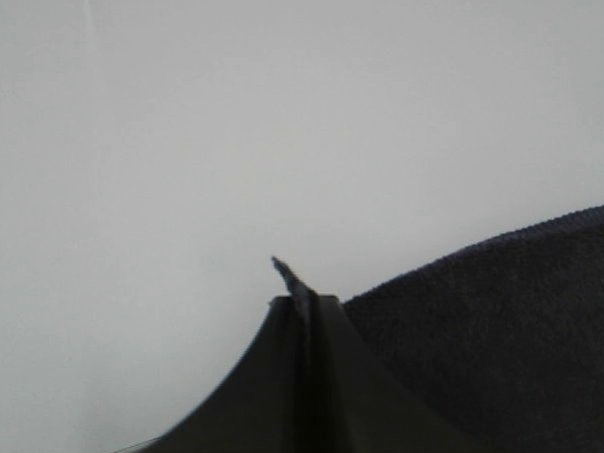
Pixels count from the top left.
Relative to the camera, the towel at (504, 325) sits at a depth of 8.2 inches.
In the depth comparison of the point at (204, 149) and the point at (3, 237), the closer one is the point at (3, 237).
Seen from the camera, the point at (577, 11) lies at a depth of 15.7 inches.
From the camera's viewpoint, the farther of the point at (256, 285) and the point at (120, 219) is the point at (120, 219).
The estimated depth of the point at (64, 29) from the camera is 19.0 inches.
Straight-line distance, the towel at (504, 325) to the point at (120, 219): 7.9 inches.
